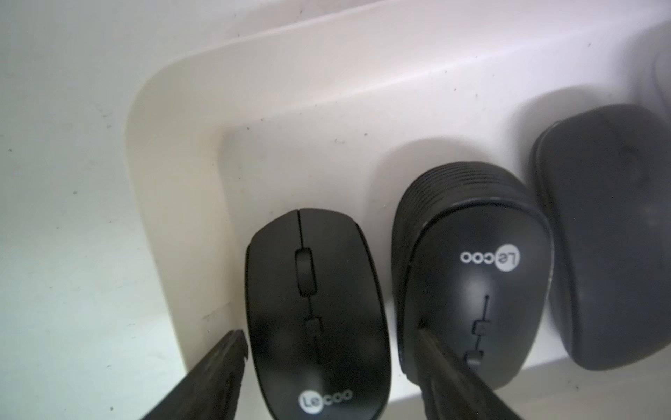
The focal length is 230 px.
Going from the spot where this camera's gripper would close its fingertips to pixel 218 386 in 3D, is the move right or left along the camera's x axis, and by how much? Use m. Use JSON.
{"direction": "left", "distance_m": 0.036}

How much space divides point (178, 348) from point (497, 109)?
0.160 meters

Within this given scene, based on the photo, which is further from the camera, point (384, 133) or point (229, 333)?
point (384, 133)

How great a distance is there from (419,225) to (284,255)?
56 millimetres

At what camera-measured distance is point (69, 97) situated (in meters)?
0.115

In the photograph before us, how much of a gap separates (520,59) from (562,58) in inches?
0.79

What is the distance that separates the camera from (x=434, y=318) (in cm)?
9.5

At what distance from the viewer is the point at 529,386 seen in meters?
0.124

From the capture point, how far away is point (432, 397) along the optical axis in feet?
0.273

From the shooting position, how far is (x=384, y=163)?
4.50 inches

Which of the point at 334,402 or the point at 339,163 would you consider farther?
the point at 339,163

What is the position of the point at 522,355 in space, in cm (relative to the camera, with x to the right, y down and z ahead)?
(8.1, 5.9, 10.0)

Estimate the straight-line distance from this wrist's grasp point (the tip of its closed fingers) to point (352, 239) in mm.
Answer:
39

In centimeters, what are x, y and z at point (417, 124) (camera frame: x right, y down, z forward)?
(4.1, -3.7, 11.2)

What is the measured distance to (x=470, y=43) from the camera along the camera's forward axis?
0.106 m

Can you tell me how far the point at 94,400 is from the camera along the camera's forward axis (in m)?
0.127

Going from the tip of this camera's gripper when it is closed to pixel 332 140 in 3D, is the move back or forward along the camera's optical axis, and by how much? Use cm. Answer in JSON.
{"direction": "forward", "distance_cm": 1.8}

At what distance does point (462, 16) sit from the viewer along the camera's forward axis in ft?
0.306

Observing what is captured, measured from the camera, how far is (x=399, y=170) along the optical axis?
115 mm

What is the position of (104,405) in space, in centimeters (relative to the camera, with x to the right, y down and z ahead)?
(-12.4, 10.1, 12.8)

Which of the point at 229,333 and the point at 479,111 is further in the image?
the point at 479,111

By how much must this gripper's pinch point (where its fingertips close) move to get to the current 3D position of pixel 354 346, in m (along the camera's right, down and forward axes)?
(0.008, -0.002, -0.008)

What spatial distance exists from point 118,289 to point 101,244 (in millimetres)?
24

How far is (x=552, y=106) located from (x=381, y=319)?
12.3cm

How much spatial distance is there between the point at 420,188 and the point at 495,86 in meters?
0.059
